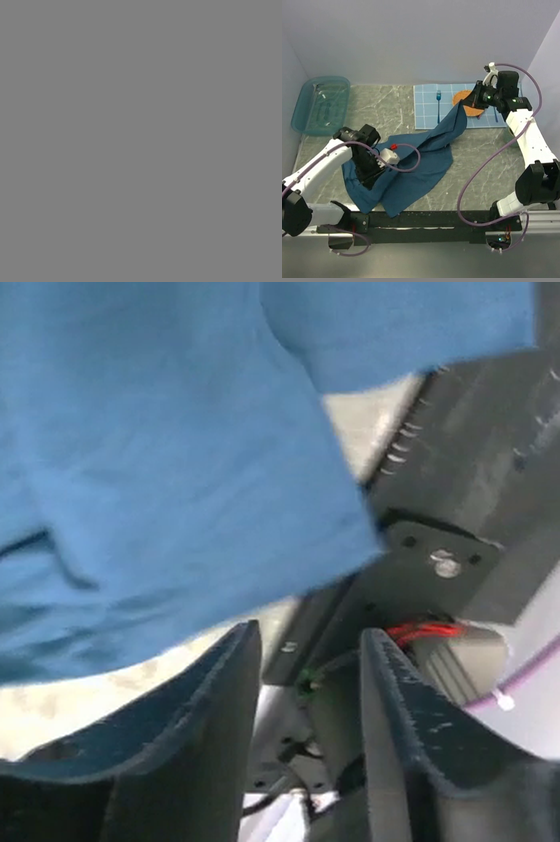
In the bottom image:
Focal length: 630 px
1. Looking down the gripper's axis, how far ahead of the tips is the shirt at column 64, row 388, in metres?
0.099 metres along the approach axis.
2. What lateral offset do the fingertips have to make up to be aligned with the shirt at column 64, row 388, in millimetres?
Should be 87 millimetres left.
